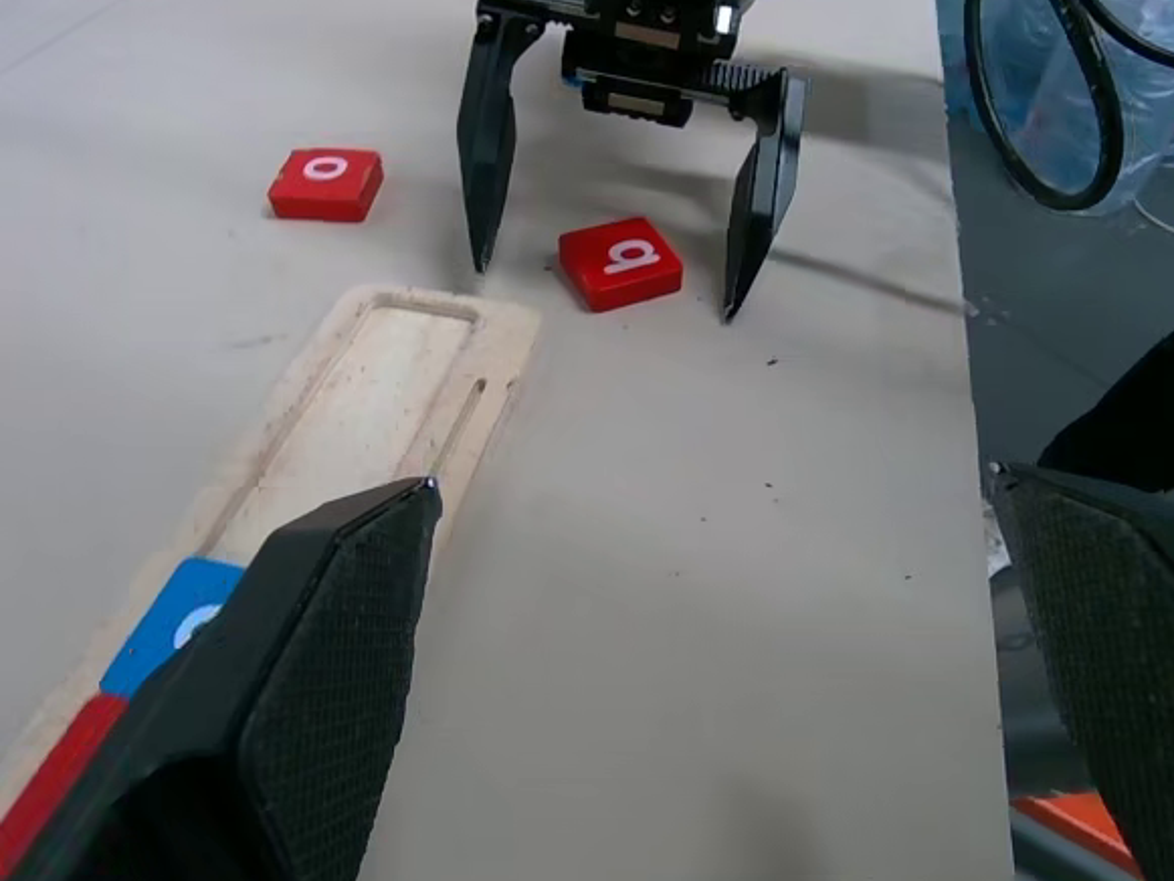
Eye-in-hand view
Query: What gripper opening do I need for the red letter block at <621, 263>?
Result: 3.3 centimeters
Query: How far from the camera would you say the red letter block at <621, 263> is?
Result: 24.0 centimeters
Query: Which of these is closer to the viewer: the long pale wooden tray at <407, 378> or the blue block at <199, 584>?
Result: the blue block
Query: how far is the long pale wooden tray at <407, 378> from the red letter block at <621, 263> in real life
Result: 7.3 centimeters
